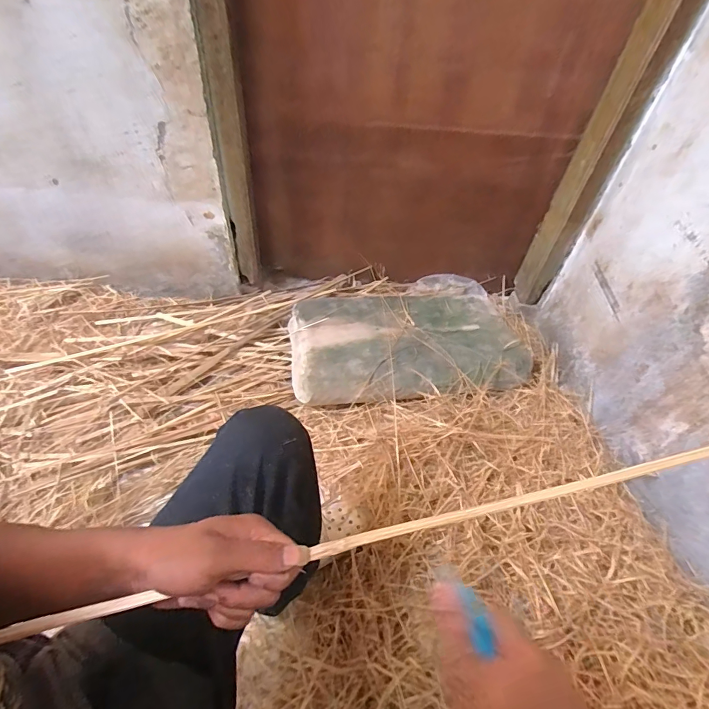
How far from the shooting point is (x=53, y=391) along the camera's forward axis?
1.033m

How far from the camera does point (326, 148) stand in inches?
45.17

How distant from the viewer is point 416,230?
126.1cm

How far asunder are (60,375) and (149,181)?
0.519 metres

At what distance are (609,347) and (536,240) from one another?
0.424 metres

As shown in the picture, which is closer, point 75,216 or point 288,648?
point 288,648

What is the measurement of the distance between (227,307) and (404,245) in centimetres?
56.0

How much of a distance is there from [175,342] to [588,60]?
116.6 cm

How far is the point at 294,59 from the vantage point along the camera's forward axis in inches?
38.86

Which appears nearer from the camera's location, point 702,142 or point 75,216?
point 702,142

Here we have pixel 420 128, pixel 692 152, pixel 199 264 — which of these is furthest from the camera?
pixel 199 264

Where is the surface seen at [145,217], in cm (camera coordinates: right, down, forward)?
(-53.5, -35.1, 109.6)

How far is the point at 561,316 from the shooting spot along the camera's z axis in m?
1.203

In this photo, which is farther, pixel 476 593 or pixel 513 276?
pixel 513 276

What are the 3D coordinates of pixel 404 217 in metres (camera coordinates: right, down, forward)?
(0.146, -0.396, 1.240)

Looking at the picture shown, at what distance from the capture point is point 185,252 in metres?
1.185

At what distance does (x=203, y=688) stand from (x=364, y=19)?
1.170m

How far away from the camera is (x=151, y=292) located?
130.2 cm

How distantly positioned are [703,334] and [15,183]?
4.949ft

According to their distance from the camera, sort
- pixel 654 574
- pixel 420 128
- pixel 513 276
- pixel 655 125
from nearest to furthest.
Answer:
pixel 654 574
pixel 655 125
pixel 420 128
pixel 513 276

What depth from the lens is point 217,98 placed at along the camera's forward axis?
0.942 m

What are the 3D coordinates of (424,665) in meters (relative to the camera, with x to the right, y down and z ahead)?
(0.112, 0.494, 0.682)

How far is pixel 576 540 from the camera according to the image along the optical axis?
2.603ft
